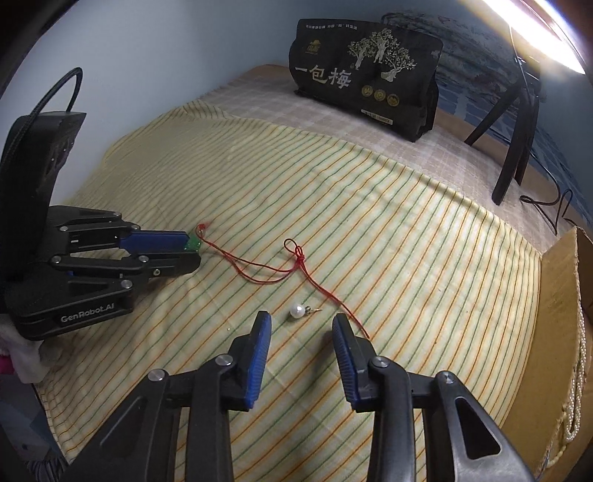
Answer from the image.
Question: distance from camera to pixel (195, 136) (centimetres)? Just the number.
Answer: 25.4

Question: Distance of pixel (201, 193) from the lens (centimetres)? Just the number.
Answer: 19.6

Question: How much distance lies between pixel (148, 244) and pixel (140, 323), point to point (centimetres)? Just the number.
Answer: 6.1

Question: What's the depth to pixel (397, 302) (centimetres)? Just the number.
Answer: 13.5

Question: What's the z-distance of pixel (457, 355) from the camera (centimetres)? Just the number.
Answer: 11.2

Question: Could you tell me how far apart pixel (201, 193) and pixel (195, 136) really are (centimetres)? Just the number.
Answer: 12.8

